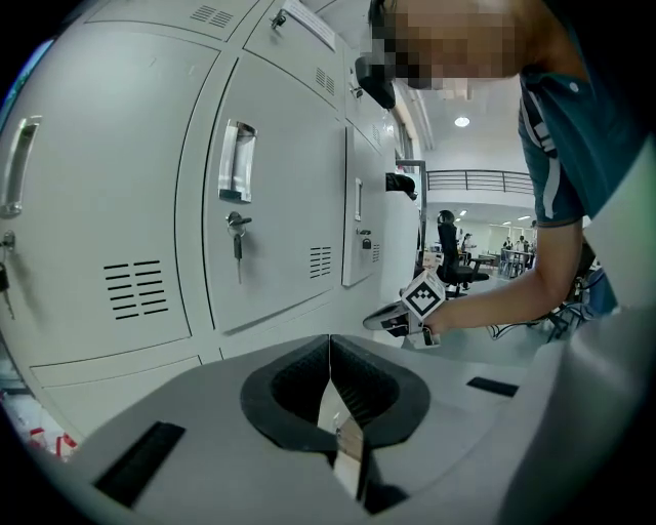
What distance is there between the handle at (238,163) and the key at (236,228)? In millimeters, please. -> Measured point to point, the handle at (238,163) and the key at (236,228) are 86 millimeters apart.
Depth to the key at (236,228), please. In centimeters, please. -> In this image, the depth of the key at (236,228) is roughly 18.1 centimeters.
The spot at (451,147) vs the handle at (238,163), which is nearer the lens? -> Between the spot at (451,147) and the handle at (238,163), the lens is nearest to the handle at (238,163).
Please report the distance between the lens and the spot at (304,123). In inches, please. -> From where the picture was taken, the spot at (304,123) is about 9.2 inches away.
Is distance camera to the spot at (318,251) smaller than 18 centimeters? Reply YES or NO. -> NO
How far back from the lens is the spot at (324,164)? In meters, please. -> The spot at (324,164) appears at a camera distance of 0.292 meters.
